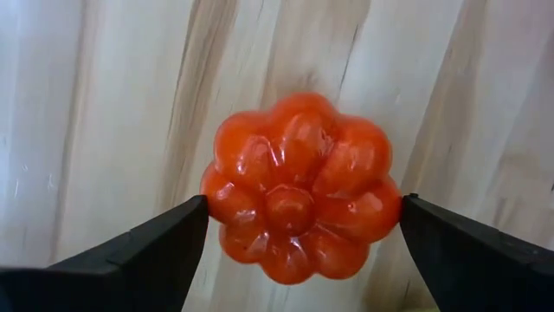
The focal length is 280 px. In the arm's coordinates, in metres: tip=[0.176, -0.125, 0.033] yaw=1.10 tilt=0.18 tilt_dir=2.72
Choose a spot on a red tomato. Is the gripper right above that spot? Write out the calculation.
Red tomato: pixel (299, 187)
Going straight down, the gripper lands at: (305, 207)
Gap right in the picture: about -0.002 m
Gap up in the picture: about 0.011 m
Picture right, in the arm's axes = (cos(yaw), sin(yaw)) = (cos(1.10), sin(1.10)) = (0.454, 0.891)
Picture up, in the arm's axes = (-sin(yaw), cos(yaw)) = (-0.891, 0.454)
Move = gap right * picture right + gap up * picture up = -0.002 * (0.454, 0.891) + 0.011 * (-0.891, 0.454) = (-0.011, 0.003) m
New position = tip + move = (0.176, -0.125) + (-0.011, 0.003) = (0.165, -0.122) m
Distance to move = sqrt((-0.011)^2 + 0.003^2) = 0.011 m
Lined up (within 0.02 m)? 0.011 < 0.02, so yes
